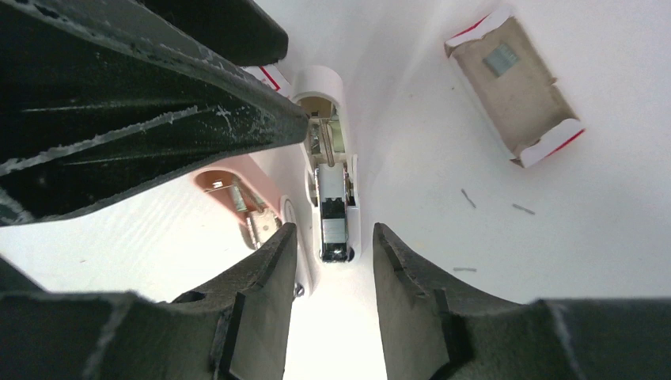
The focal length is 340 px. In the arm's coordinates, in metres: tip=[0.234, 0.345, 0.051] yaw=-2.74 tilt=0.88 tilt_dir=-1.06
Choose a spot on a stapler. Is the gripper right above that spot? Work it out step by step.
Stapler: pixel (333, 198)
Going straight down, the gripper lands at: (342, 221)
Gap right in the picture: about -0.004 m
Gap up in the picture: about 0.013 m
Picture right, in the arm's axes = (cos(yaw), sin(yaw)) = (cos(-2.74), sin(-2.74)) = (-0.920, -0.391)
Picture up, in the arm's axes = (-sin(yaw), cos(yaw)) = (0.391, -0.920)
Move = gap right * picture right + gap up * picture up = -0.004 * (-0.920, -0.391) + 0.013 * (0.391, -0.920) = (0.009, -0.010) m
Goal = tip + move = (0.234, 0.345) + (0.009, -0.010) = (0.243, 0.335) m
Length of the move = sqrt(0.009^2 + (-0.010)^2) = 0.013 m
Lined up (within 0.02 m)? 0.013 < 0.02, so yes
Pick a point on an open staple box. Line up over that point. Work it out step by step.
Open staple box: pixel (514, 91)
Going straight down, the gripper lands at: (342, 221)
Gap right in the picture: about 0.093 m
Gap up in the picture: about 0.071 m
Picture right, in the arm's axes = (cos(yaw), sin(yaw)) = (cos(-2.74), sin(-2.74)) = (-0.920, -0.391)
Picture up, in the arm's axes = (-sin(yaw), cos(yaw)) = (0.391, -0.920)
Move = gap right * picture right + gap up * picture up = 0.093 * (-0.920, -0.391) + 0.071 * (0.391, -0.920) = (-0.058, -0.102) m
Goal = tip + move = (0.234, 0.345) + (-0.058, -0.102) = (0.176, 0.243) m
Length of the move = sqrt((-0.058)^2 + (-0.102)^2) = 0.117 m
Already lined up (within 0.02 m)? 0.117 >= 0.02, so no
